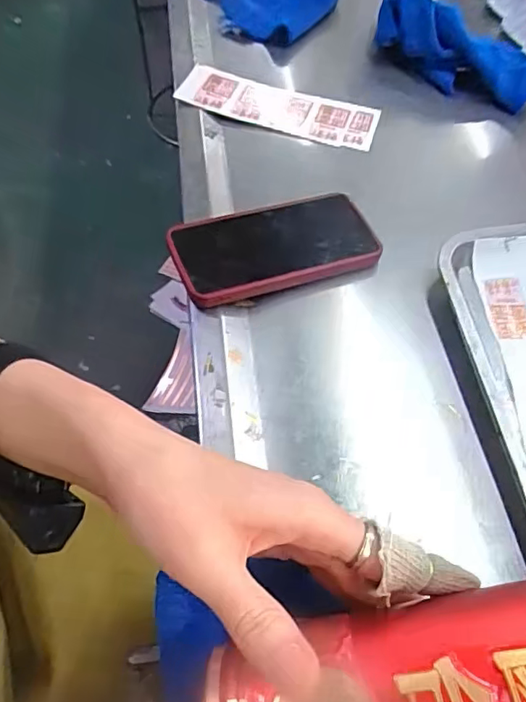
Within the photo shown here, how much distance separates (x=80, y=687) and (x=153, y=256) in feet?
4.438

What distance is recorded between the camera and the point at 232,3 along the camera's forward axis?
76.1 centimetres

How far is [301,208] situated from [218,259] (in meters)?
0.092

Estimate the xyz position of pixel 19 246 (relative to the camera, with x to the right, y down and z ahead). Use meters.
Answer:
(-0.671, -0.267, 1.584)

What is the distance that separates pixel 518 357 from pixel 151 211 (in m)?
1.355

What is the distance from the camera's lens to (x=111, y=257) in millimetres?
1580

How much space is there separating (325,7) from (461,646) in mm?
749

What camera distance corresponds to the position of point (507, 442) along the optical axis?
1.193 feet

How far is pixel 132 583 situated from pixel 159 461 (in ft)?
0.617

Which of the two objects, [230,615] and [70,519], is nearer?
[230,615]

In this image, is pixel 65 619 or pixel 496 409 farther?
pixel 496 409

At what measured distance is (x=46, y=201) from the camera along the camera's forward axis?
166.0 centimetres

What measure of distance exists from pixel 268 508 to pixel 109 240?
1.519 m

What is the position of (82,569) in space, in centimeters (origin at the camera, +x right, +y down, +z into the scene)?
(-12.5, 15.4, 36.0)

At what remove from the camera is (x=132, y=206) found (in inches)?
64.74

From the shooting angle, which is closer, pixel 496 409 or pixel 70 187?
pixel 496 409

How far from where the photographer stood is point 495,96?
66.4 cm

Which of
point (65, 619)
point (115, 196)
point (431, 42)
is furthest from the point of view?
point (115, 196)

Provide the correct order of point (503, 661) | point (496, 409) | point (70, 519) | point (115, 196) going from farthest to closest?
1. point (115, 196)
2. point (496, 409)
3. point (70, 519)
4. point (503, 661)

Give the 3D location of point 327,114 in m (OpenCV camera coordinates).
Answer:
(0.067, -0.238, 0.617)

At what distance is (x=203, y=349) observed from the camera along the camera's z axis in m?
0.413

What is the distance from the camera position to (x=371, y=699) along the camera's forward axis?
175mm

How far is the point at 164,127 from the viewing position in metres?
1.756
